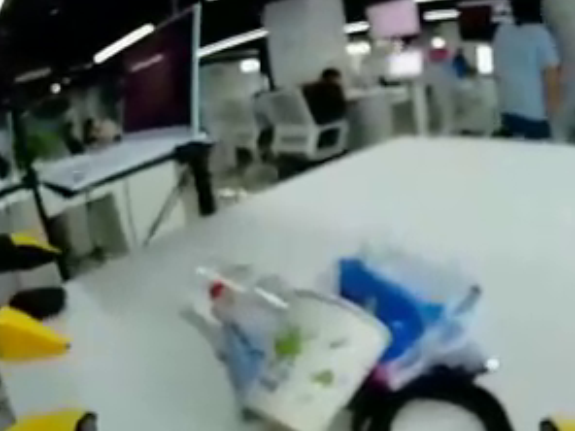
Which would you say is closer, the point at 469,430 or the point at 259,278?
the point at 469,430

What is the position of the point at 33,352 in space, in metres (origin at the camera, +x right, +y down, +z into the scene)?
(-0.151, 0.078, 0.200)

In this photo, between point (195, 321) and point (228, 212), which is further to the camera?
point (228, 212)

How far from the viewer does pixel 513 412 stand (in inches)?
8.72

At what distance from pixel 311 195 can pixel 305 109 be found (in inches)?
99.02

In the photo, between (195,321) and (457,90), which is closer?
(195,321)

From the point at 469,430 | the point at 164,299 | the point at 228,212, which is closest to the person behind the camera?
the point at 469,430

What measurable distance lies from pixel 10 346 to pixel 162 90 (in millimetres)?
654

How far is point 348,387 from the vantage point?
22.9cm

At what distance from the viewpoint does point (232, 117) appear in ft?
14.125

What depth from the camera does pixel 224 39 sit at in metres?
5.742

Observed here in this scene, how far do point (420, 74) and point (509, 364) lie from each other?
3.728 meters

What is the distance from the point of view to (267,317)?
13.59 inches

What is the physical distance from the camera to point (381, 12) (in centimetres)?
335.5

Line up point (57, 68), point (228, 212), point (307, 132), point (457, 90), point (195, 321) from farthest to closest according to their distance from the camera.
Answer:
1. point (57, 68)
2. point (457, 90)
3. point (307, 132)
4. point (228, 212)
5. point (195, 321)

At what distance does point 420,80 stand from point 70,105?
4779mm

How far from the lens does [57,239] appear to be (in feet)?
5.267

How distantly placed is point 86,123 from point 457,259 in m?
6.118

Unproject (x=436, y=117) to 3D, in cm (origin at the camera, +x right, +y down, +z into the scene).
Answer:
(152.3, -103.3, 399.1)

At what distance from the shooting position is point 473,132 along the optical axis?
3682mm

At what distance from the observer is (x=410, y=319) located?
0.281 m

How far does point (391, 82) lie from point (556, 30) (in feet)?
6.157

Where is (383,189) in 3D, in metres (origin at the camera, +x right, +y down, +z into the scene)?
(0.176, -0.049, 0.742)
